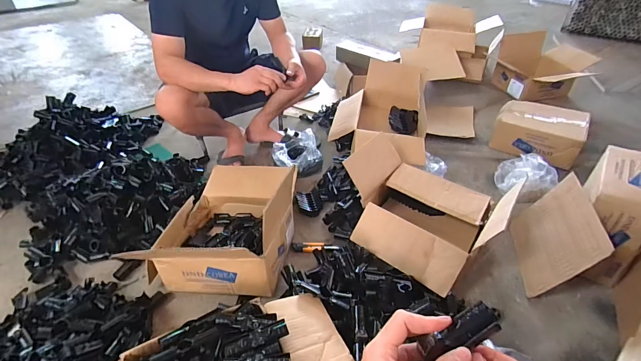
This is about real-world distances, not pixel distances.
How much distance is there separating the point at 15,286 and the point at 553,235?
1.575 m

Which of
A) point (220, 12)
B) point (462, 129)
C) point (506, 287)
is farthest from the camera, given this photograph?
point (462, 129)

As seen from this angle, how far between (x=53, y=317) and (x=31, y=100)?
178.9 cm

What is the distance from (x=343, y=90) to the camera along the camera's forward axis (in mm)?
2110

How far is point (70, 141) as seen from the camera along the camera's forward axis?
4.484ft

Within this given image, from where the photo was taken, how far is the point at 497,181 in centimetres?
133.7

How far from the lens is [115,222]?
106.8 centimetres

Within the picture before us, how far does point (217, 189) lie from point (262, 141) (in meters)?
0.449

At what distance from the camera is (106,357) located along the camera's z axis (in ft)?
2.516

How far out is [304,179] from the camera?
4.513ft

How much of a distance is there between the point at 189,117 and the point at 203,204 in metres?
0.305

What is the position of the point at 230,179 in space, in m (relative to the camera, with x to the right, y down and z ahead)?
(-0.321, -0.004, 1.199)

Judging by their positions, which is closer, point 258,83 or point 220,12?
point 258,83

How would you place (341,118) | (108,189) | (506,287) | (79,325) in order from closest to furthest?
1. (79,325)
2. (506,287)
3. (108,189)
4. (341,118)

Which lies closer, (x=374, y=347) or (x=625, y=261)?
(x=374, y=347)

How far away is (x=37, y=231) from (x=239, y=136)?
0.774 metres

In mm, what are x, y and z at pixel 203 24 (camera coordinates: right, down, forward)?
(-431, -575, 1245)

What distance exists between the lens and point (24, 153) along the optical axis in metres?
1.354

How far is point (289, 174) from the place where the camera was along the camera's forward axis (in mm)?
995

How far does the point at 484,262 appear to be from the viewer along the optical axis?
1.088m

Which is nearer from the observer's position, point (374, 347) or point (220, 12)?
point (374, 347)

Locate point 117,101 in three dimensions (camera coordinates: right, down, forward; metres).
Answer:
(-1.223, -0.476, 2.024)

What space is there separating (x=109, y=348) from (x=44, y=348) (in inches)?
5.52
